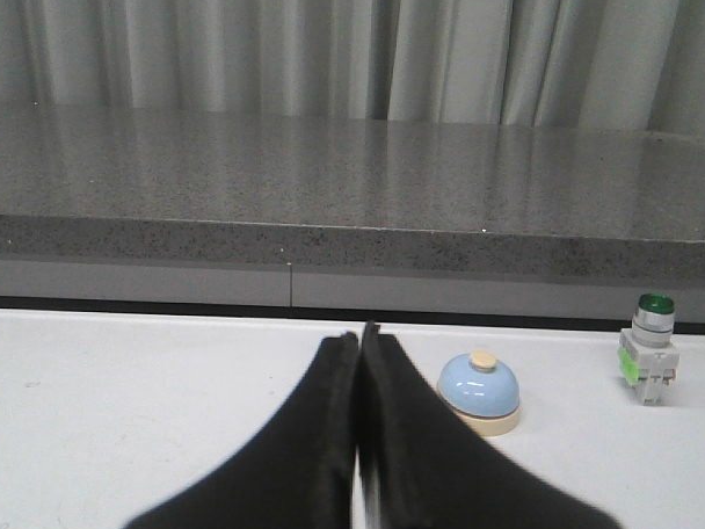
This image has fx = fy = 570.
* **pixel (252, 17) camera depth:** 107 centimetres
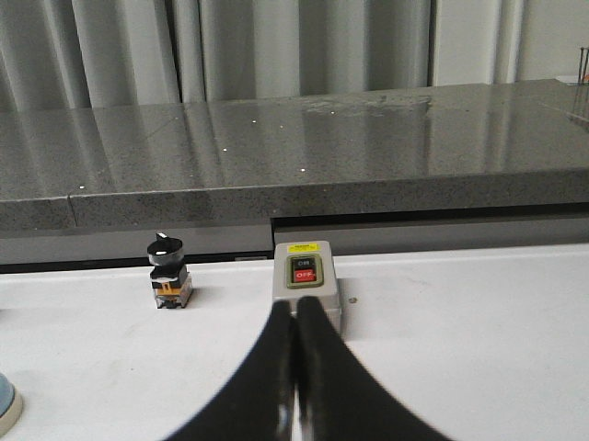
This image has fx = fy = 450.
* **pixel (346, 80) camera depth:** 112 centimetres
